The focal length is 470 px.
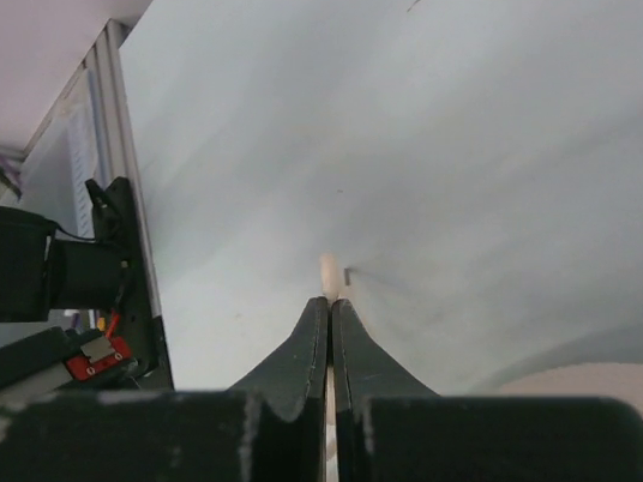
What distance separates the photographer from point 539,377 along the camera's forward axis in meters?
0.190

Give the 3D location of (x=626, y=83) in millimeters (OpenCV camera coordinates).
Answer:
(132, -68, 198)

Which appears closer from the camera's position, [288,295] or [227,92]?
[288,295]

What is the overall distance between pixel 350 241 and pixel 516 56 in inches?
5.25

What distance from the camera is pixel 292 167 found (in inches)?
12.94

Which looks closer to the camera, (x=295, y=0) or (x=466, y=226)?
(x=466, y=226)

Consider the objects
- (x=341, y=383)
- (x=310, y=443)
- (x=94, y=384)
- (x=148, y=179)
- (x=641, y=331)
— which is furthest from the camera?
(x=148, y=179)

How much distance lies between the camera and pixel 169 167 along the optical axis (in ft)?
1.432

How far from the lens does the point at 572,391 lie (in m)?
0.164

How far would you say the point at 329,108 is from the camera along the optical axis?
1.025 feet

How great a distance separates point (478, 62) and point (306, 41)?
137 millimetres

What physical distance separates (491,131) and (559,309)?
0.094 meters

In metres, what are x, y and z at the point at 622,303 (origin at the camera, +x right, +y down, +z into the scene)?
(0.125, 0.026, 0.189)

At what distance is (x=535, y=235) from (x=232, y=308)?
223 millimetres

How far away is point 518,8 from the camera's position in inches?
9.21

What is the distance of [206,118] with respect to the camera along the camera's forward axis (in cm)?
40.5

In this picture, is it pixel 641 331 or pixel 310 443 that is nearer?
pixel 310 443

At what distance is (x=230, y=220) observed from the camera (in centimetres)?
36.7

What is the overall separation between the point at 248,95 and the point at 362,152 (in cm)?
13.0

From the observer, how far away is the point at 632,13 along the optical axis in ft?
0.656

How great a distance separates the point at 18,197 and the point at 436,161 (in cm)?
66.0

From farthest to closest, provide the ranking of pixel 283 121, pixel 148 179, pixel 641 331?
1. pixel 148 179
2. pixel 283 121
3. pixel 641 331

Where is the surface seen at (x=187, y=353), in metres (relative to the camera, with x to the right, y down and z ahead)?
(-0.109, 0.092, 0.384)
